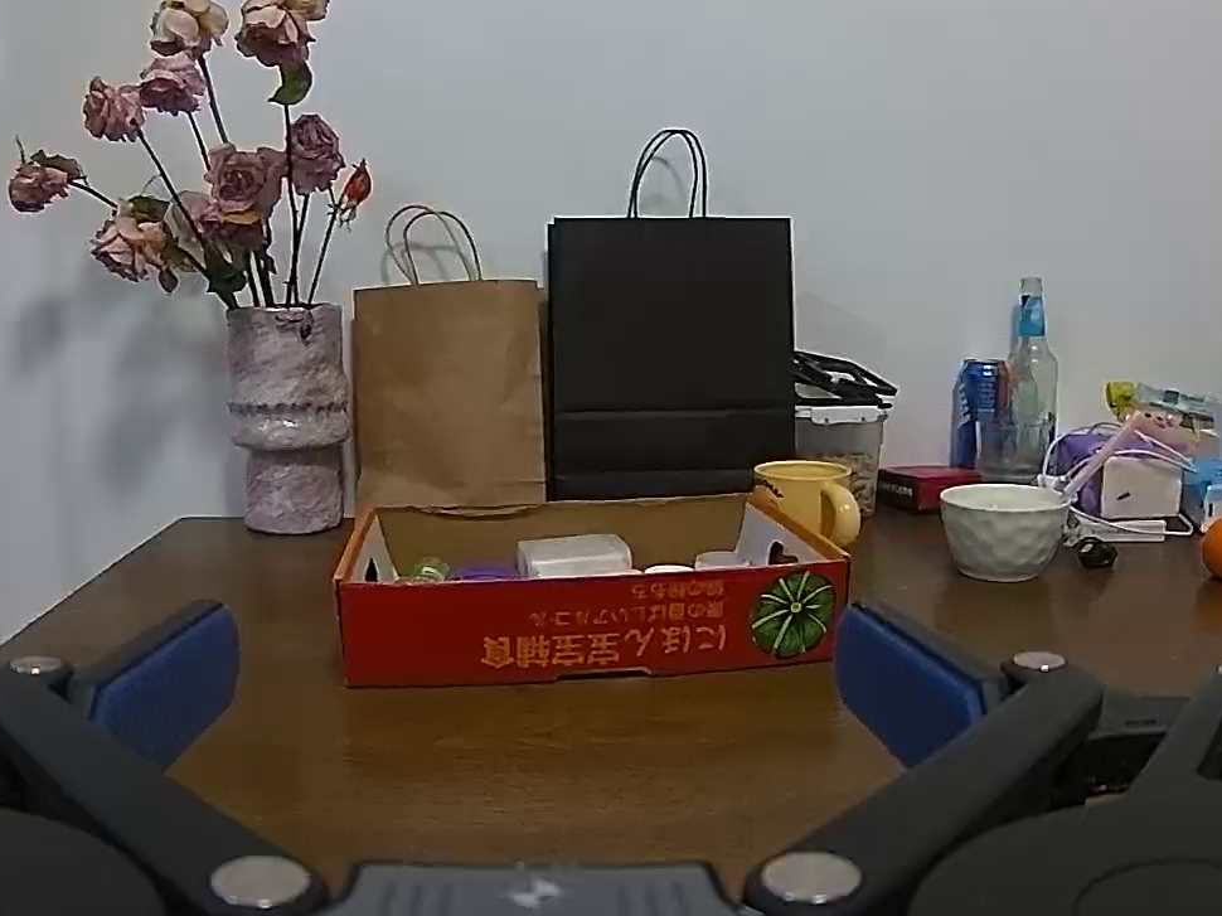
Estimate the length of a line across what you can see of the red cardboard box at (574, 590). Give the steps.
Real size ≈ 32.3 cm
Edge pixels: (336, 600), (848, 579)
Size in pixels = √((848 − 336)² + (600 − 579)²) = 512 px
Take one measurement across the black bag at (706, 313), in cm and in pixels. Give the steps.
Real size ≈ 25.4 cm
Edge pixels: (548, 313), (793, 313)
Size in pixels = 793 − 548 = 245 px
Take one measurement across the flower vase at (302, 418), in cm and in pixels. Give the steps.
Real size ≈ 12.3 cm
Edge pixels: (232, 421), (348, 417)
Size in pixels = √((348 − 232)² + (421 − 417)²) = 116 px
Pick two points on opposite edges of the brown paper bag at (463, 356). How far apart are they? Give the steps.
Real size ≈ 20.9 cm
Edge pixels: (353, 360), (541, 354)
Size in pixels = √((541 − 353)² + (360 − 354)²) = 188 px
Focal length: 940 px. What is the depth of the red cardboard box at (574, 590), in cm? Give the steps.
Depth = focal length × real size / size in pixels = 940 × 32.3 / 512 = 59.3 cm
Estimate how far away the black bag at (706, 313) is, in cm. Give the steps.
Depth = focal length × real size / size in pixels = 940 × 25.4 / 245 = 97.5 cm
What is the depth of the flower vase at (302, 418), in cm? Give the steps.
Depth = focal length × real size / size in pixels = 940 × 12.3 / 116 = 99.7 cm
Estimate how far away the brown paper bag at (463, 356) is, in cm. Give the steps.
Depth = focal length × real size / size in pixels = 940 × 20.9 / 188 = 104.5 cm
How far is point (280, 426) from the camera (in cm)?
93.8
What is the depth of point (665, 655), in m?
0.57
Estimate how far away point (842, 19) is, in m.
1.04
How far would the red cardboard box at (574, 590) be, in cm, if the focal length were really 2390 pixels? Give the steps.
Depth = focal length × real size / size in pixels = 2390 × 32.3 / 512 = 150.8 cm
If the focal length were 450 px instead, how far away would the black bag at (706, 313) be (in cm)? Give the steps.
Depth = focal length × real size / size in pixels = 450 × 25.4 / 245 = 46.7 cm
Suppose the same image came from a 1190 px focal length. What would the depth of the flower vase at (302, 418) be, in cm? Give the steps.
Depth = focal length × real size / size in pixels = 1190 × 12.3 / 116 = 126.2 cm
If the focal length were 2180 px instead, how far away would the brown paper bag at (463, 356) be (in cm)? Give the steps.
Depth = focal length × real size / size in pixels = 2180 × 20.9 / 188 = 242.4 cm
